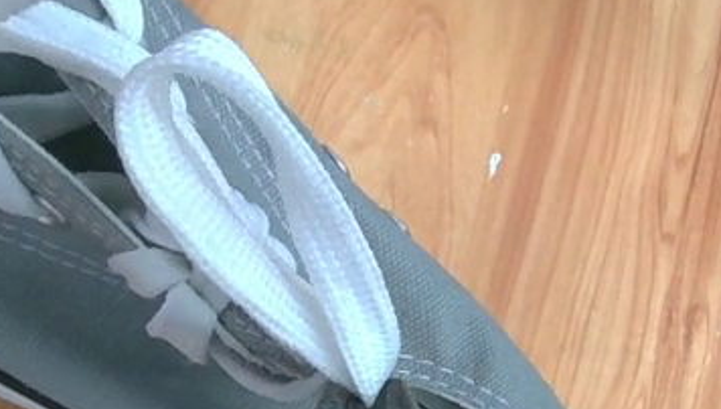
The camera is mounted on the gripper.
The depth of point column 86, row 335 is 16 centimetres.
In the real scene, point column 383, row 71 and point column 466, row 270 are separated by 6 centimetres, point to point.
Relative to the camera, point column 201, row 49 sits at a depth of 10 centimetres.
A string stretched from point column 201, row 49 to point column 359, row 264 would measure 3 centimetres.
Depth comparison of point column 11, row 250 and point column 389, row 73: the farther is point column 389, row 73.
The distance separating point column 86, row 335 and point column 389, row 73 is roughly 11 centimetres.
The distance from the camera to point column 466, row 270 comes out to 23 centimetres.
From the lens, point column 359, row 264 is about 12 centimetres away.
